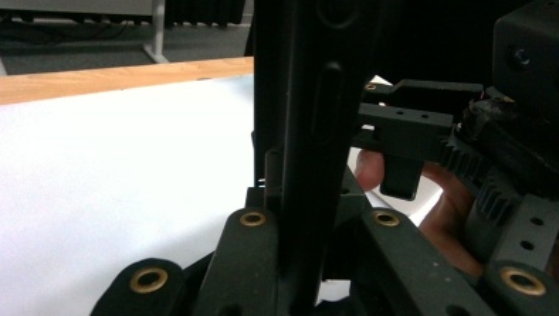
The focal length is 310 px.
Prompt: what is distance of the case seen at 312,132 to the camera
(in millimeters)
Response: 58

Prompt: What distance is the spot at 554,214 from the camera at (millimeters)?
Response: 93

Prompt: What distance separates the spot at 212,234 from the camera (millimeters)?
Response: 268

Prompt: Distance, the spot at 212,234 to the case seen at 312,132 (millimeters)?
Response: 231

Prompt: For this image, determine the depth of the spot at 119,26. (in millimeters)
Response: 1985

